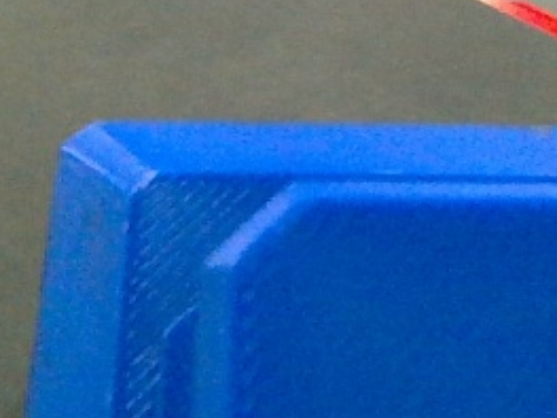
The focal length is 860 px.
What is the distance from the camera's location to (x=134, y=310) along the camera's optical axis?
0.227 ft

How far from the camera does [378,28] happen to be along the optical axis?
0.69 meters

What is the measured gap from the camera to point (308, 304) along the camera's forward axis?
61 mm

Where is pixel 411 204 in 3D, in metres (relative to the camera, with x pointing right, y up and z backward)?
(0.010, 0.000, -0.063)

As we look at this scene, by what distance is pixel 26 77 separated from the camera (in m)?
0.60

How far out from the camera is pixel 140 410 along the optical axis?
0.216ft

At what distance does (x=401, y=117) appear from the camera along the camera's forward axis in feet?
1.76

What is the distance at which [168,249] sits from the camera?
0.228 feet

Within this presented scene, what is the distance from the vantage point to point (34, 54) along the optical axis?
24.62 inches

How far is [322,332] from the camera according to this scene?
6.2cm
